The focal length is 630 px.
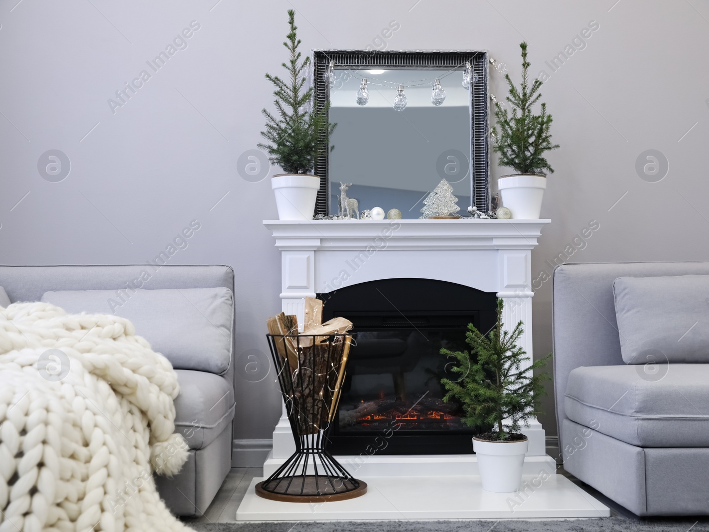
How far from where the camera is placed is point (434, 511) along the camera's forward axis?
6.60 ft

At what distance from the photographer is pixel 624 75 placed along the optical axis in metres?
3.01

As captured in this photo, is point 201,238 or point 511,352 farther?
point 201,238

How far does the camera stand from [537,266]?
116 inches

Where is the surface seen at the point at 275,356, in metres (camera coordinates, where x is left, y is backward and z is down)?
(0.27, -2.18, 0.32)

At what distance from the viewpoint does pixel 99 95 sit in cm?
296

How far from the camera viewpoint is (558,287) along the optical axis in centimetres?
256

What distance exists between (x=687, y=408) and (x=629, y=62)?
1848mm

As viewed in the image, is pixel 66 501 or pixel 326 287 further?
pixel 326 287

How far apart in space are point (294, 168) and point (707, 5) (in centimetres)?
219

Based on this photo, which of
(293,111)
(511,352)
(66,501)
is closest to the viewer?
(66,501)

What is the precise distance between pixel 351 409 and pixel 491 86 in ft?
5.38

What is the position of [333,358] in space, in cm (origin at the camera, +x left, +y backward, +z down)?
(7, -215, 32)

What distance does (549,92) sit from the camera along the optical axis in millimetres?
2994

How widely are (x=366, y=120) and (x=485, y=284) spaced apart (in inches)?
37.2

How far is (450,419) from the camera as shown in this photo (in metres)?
2.68

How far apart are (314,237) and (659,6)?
80.3 inches

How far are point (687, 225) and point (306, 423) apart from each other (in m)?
2.09

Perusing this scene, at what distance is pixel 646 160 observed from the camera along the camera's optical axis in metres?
3.00

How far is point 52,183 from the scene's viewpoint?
9.63 ft

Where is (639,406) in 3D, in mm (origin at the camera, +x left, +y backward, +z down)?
(-849, -1865, 417)

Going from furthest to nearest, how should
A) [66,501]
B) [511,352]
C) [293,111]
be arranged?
[293,111], [511,352], [66,501]

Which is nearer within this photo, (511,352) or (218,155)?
(511,352)
